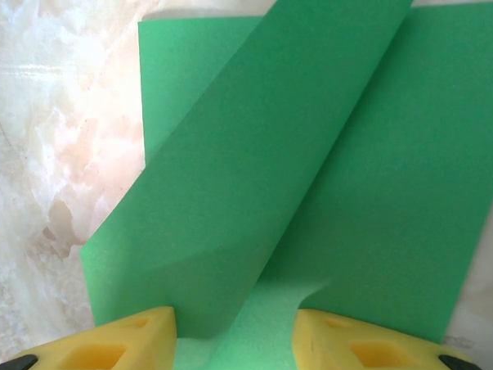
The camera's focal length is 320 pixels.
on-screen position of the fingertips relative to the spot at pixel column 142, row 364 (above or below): Above.
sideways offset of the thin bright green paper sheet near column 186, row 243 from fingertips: Left by 1.4 cm.
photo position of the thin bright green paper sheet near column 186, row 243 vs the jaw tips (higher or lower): Higher.
